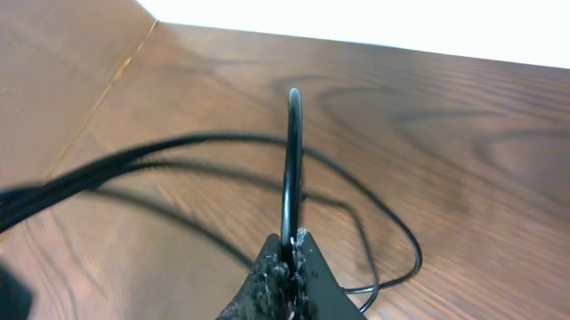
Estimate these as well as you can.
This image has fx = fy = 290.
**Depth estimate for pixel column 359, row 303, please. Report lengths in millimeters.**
293

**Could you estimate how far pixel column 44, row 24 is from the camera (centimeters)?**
62.7

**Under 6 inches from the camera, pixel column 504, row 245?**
nope

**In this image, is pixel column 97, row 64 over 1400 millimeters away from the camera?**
nope

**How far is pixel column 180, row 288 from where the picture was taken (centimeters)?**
40.4

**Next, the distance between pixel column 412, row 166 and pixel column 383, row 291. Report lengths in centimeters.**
13.6

